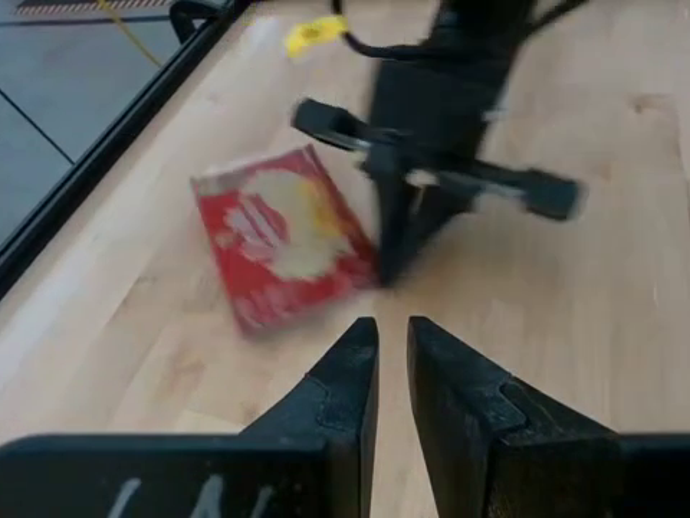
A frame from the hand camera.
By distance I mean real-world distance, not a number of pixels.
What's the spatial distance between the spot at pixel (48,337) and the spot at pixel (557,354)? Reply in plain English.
I get 34.6 cm.
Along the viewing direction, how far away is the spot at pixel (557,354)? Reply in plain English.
It's roughly 25.7 cm from the lens.
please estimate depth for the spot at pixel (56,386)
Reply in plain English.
The camera is 31.2 cm from the spot at pixel (56,386).
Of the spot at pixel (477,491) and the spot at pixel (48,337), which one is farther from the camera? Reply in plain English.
The spot at pixel (48,337) is the farther one.
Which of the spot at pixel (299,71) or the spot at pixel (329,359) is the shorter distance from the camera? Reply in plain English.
It's the spot at pixel (329,359).
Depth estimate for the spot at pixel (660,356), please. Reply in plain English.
The depth is 24.5 cm.
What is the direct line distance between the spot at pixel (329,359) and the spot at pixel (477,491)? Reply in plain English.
About 3.2 cm, straight-line.
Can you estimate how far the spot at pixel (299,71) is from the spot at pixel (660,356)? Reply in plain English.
Approximately 42.1 cm.
